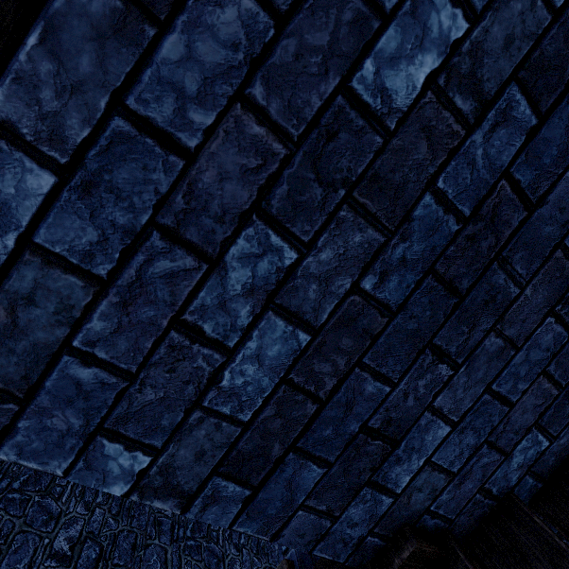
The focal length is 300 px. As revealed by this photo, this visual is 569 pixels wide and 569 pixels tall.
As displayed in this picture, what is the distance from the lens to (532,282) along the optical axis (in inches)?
42.7

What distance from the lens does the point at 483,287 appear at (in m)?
1.04

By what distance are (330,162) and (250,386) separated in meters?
0.69

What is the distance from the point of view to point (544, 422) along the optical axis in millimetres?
1316

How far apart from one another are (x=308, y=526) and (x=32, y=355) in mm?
1100

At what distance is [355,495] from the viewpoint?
116 cm

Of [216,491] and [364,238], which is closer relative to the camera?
[364,238]

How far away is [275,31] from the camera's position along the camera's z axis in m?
0.70

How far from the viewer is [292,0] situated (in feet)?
2.26

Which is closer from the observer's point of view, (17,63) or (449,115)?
(17,63)

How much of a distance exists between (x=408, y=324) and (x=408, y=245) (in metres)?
0.27

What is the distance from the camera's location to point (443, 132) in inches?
33.8

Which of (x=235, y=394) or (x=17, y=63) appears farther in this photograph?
(x=235, y=394)

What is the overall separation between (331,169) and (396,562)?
1.51 metres

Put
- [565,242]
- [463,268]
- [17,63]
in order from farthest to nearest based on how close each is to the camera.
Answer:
[565,242] → [463,268] → [17,63]

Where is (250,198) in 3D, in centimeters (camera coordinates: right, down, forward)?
(-9, -22, 78)

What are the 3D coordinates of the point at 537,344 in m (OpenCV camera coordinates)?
(0.99, 0.23, 1.18)

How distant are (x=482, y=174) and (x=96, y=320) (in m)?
1.18

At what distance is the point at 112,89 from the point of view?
0.66 meters

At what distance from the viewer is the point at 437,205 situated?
91 centimetres

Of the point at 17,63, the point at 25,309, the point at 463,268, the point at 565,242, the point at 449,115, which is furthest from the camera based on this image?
the point at 565,242

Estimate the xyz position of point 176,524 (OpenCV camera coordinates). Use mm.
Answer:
(-2384, 5286, 6704)

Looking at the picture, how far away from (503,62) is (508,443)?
142cm
